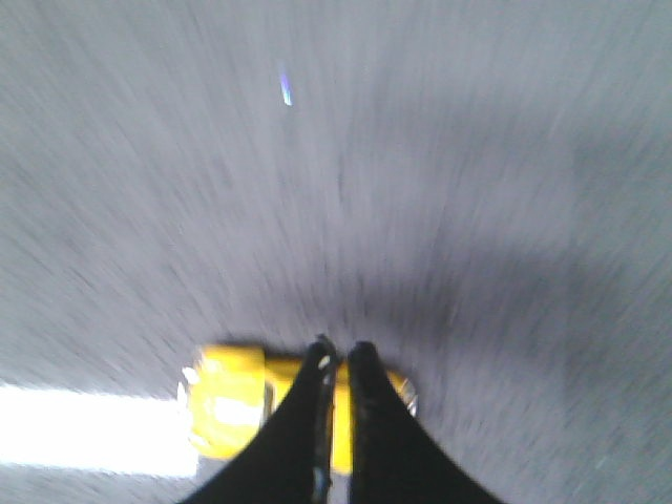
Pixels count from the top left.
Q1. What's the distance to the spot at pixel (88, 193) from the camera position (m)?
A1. About 0.265 m

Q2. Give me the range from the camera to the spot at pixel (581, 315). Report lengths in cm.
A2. About 28.6 cm

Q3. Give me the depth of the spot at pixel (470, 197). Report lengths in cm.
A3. About 28.7 cm

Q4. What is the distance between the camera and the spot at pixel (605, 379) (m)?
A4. About 0.282 m

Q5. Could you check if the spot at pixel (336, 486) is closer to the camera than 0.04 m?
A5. No

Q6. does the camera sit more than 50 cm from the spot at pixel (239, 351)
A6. No

